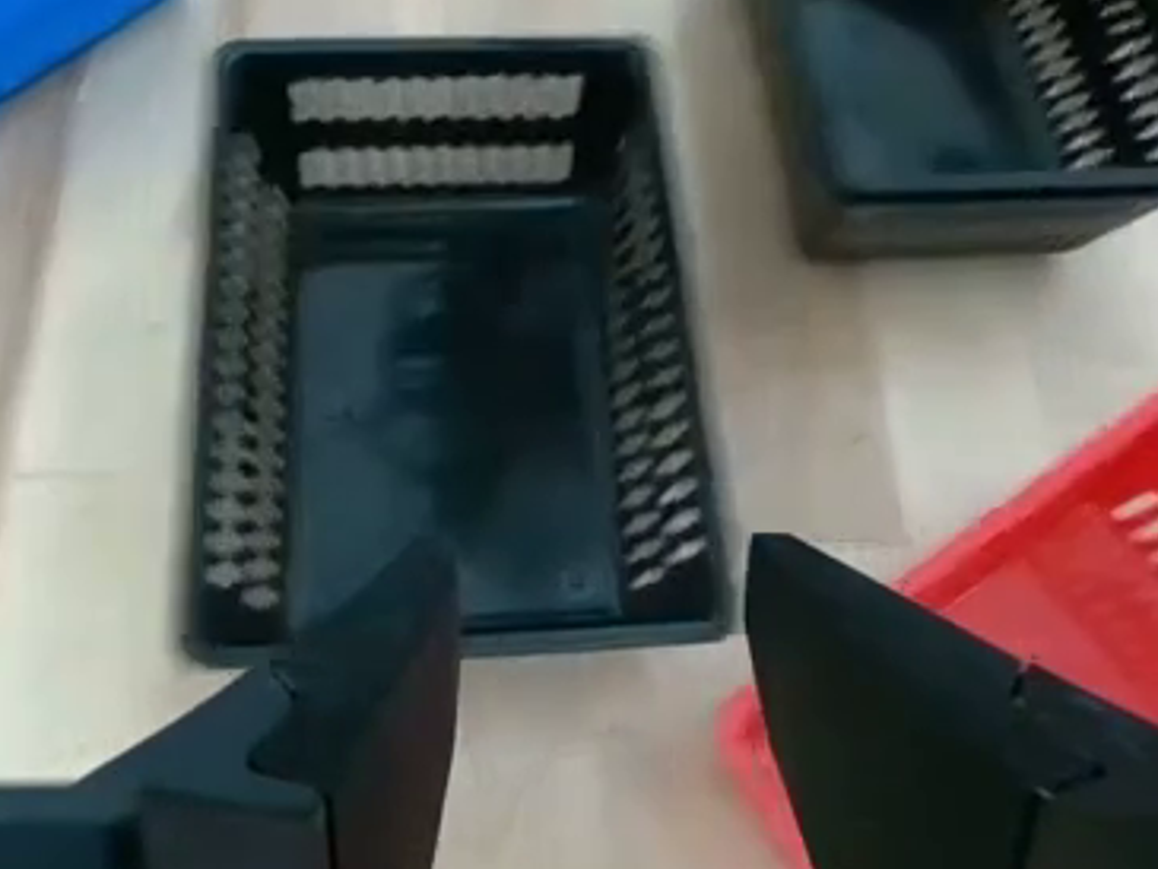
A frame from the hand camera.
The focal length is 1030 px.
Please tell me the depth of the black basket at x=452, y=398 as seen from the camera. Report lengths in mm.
274 millimeters or so.

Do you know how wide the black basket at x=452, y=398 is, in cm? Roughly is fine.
About 11 centimeters, judging by the image.

